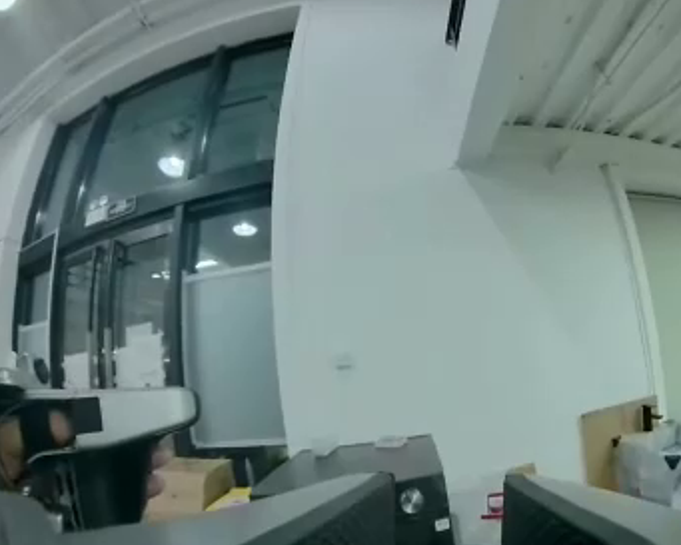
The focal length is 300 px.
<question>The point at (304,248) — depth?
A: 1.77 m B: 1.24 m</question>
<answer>A</answer>
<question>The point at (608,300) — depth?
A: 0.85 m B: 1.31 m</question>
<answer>B</answer>
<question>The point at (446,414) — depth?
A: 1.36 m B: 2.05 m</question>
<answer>A</answer>
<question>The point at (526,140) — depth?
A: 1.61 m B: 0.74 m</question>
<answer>A</answer>
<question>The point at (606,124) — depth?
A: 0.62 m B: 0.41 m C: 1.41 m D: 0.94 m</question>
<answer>C</answer>
